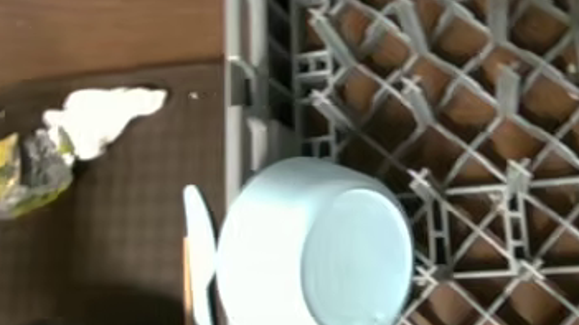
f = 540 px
[request] 20 cm: is the pale blue spoon at (202, 282) farther than that from the camera? Reply YES or NO.
[reply] YES
[request] Can you tell how far the yellow-silver wrapper at (15, 165) is from the camera?
[reply] roughly 49.2 cm
[request] The white napkin at (103, 116) vs the pale blue bowl at (317, 259), which is nearer the lens?
[reply] the pale blue bowl
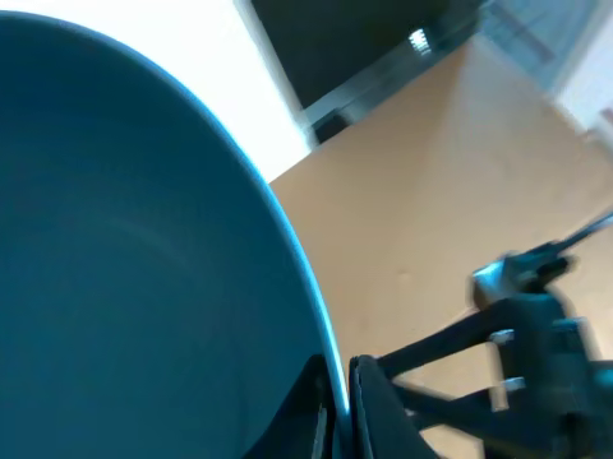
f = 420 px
[request] 7 cm: is the plate at (88, 256) farther than that from the camera? Reply YES or NO.
[reply] YES
[request] Can you tell how far pixel (150, 182) is from the camera?
[reply] roughly 13.7 cm
[request] Pixel (598, 440) vs pixel (252, 140), which is nearer the lens?
[reply] pixel (598, 440)
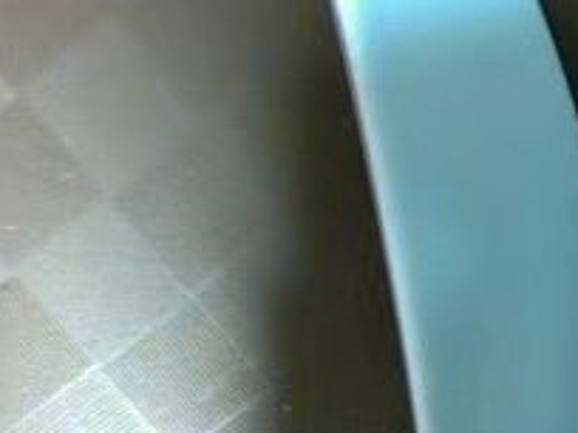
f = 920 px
[request] 4.7 cm: is the pale blue spoon at (474, 199) farther than that from the camera? Reply YES or NO.
[reply] YES
[request] Can you tell how far pixel (556, 284) is from the camera?
[reply] roughly 8.7 cm
